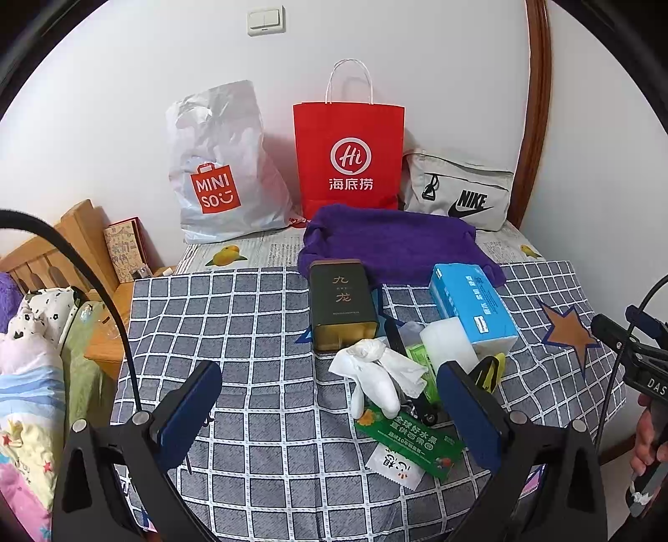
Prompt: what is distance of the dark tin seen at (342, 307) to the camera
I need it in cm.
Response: 30.9 centimeters.

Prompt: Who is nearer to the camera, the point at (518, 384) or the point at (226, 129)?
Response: The point at (518, 384).

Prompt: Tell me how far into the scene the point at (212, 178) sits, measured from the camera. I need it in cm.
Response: 40.1 centimeters.

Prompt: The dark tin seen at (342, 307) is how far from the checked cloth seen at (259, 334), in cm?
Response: 13.0 centimeters.

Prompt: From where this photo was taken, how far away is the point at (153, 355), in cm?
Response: 30.7 centimeters.

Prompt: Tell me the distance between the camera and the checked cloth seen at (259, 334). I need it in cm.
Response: 35.1 centimeters.

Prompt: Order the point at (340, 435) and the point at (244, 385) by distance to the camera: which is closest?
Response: The point at (340, 435).

